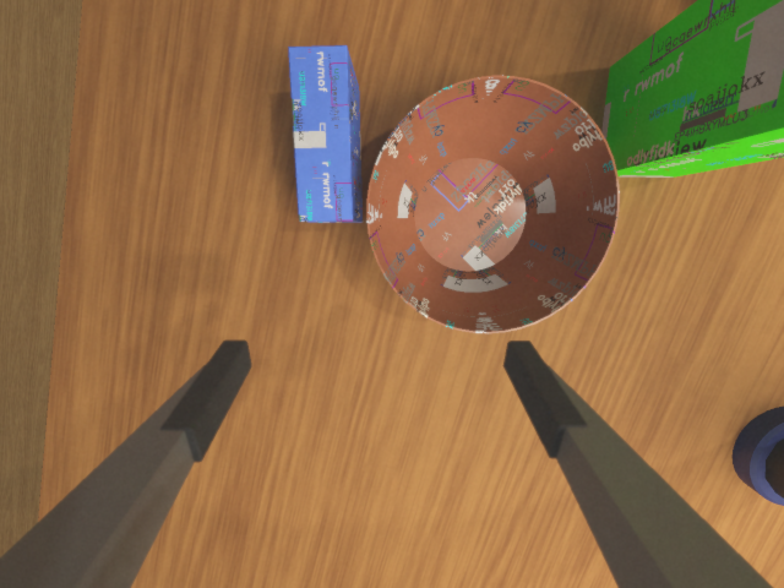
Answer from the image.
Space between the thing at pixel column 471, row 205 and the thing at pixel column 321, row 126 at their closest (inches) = 0.5 inches
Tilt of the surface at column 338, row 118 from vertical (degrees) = 90°
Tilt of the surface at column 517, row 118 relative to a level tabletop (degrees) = 65°
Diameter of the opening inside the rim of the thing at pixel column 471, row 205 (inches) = 6.1 inches
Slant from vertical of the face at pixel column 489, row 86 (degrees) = 15°
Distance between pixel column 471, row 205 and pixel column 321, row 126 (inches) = 5.2 inches
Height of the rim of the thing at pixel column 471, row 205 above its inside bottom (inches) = 2.8 inches
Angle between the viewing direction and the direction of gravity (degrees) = 11°
